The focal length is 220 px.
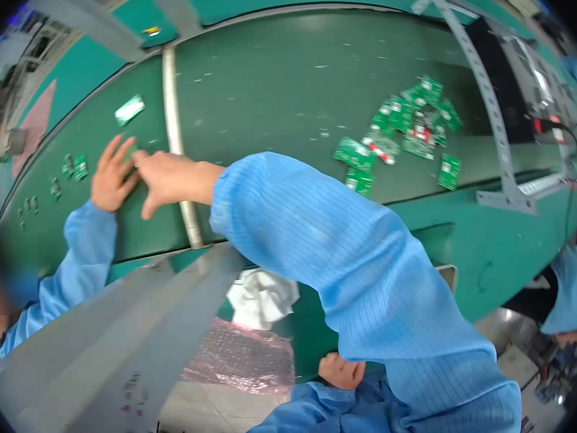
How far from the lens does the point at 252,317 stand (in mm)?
306

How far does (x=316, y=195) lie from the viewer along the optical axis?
195 mm

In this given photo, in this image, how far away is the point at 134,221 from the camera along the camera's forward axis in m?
0.340

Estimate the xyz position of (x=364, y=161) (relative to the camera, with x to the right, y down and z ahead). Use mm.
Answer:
(115, -84, 316)

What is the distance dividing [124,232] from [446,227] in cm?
59.6

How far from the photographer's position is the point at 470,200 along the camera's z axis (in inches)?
12.45

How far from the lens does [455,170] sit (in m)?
0.313

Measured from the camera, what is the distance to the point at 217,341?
1.193 ft

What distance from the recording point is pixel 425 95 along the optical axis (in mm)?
296

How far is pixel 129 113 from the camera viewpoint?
307 mm

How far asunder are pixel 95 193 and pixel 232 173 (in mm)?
313

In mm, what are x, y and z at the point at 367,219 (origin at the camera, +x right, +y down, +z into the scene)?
(69, 3, 184)

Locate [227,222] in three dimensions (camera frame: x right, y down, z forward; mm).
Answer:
(-58, 5, 204)

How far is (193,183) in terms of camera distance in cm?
22.0
